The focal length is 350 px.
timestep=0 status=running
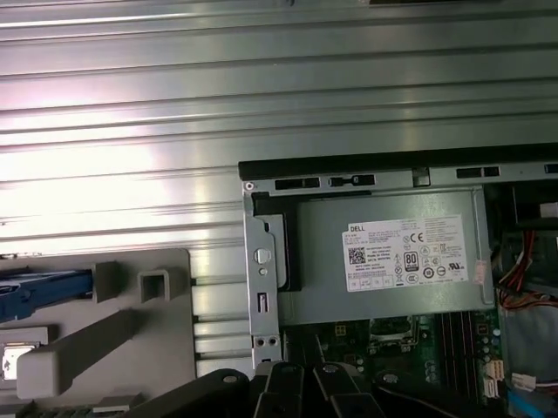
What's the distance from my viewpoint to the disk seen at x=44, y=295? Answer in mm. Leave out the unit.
260

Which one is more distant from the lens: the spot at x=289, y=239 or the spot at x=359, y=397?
spot at x=289, y=239

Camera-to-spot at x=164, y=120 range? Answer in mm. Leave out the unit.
379

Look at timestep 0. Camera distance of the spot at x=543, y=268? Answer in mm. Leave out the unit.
362

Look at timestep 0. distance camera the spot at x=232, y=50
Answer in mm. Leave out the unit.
385

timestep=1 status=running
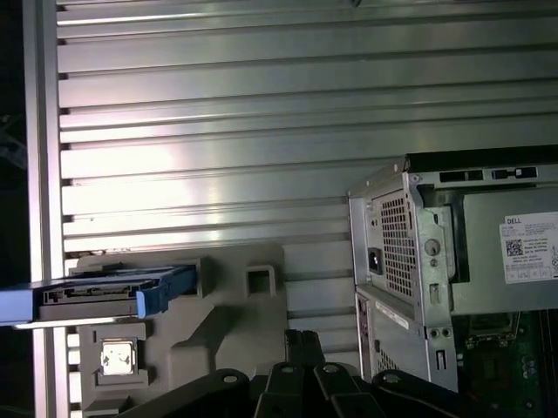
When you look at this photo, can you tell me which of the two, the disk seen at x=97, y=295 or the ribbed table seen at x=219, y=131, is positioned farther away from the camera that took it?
ribbed table

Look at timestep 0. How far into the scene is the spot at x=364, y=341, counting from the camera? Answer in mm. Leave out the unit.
348

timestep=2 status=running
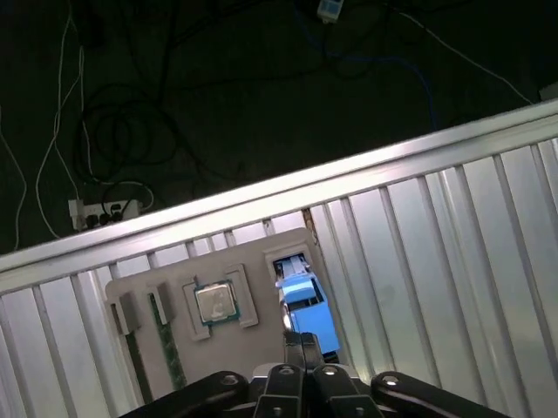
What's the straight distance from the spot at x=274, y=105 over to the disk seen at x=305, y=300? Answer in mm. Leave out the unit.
1072

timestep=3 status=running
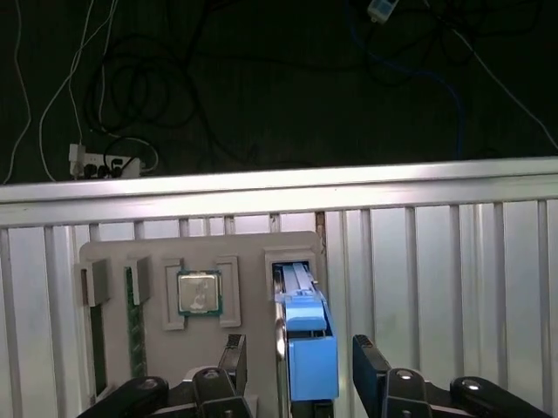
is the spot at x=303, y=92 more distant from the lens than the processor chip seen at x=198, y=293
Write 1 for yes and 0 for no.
1

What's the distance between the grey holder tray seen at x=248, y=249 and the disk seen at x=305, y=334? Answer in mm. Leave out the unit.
154

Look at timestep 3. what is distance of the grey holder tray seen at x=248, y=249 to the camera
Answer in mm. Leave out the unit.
295

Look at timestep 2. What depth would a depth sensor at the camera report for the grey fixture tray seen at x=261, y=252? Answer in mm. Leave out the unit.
333

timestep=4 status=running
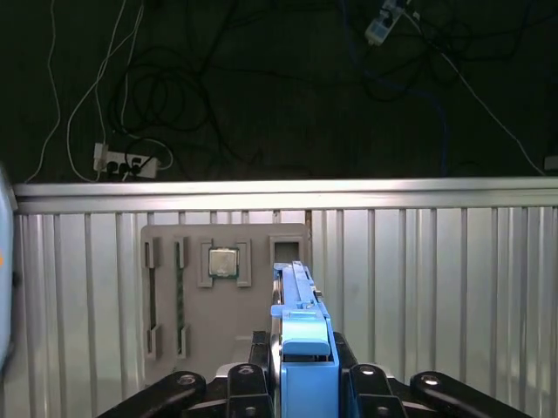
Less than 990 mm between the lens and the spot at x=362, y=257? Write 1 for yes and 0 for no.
1

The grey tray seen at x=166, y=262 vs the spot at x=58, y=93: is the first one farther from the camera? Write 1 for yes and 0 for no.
0

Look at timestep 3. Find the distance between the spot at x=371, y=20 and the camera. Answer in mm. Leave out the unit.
1117

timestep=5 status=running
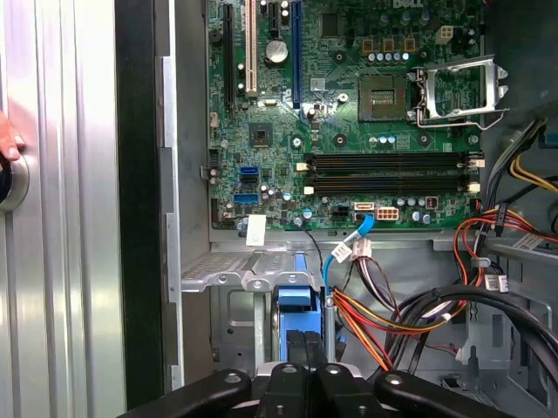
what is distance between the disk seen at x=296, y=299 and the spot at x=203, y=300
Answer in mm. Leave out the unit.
166

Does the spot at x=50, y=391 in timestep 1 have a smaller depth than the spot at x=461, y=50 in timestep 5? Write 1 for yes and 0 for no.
0

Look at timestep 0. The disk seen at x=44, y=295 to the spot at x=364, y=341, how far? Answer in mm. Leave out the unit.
288

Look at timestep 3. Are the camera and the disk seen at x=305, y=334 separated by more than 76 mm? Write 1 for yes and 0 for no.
1

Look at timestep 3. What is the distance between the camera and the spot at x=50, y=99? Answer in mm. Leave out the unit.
1126

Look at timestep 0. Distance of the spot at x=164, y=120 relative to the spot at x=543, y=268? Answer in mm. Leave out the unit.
438

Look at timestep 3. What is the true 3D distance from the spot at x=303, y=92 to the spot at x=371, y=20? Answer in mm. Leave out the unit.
325

